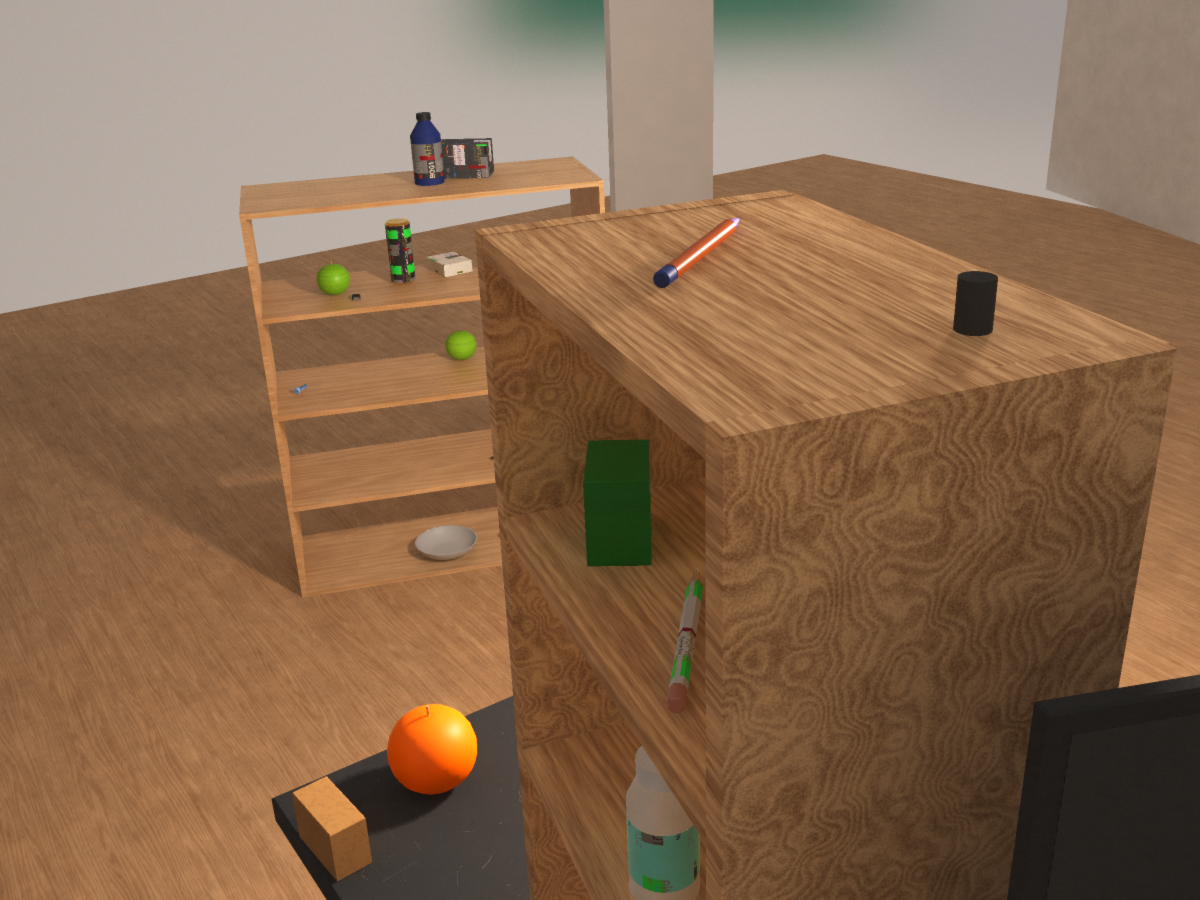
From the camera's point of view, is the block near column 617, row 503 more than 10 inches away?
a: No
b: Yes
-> b
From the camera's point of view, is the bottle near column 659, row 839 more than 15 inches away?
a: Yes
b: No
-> a
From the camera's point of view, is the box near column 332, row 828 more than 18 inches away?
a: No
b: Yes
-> b
